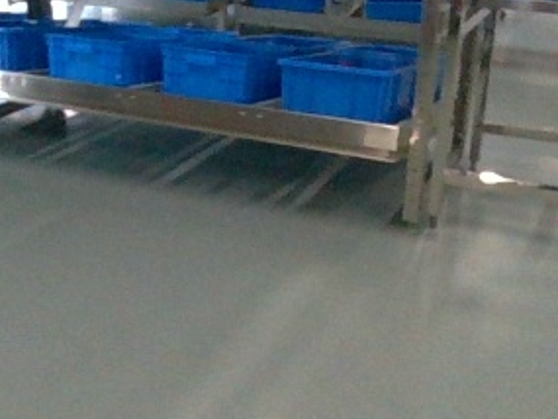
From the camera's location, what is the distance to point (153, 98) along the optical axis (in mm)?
2618

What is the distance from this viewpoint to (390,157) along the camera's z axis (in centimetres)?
236.2

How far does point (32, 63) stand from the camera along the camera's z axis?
2886mm

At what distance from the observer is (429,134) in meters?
2.45
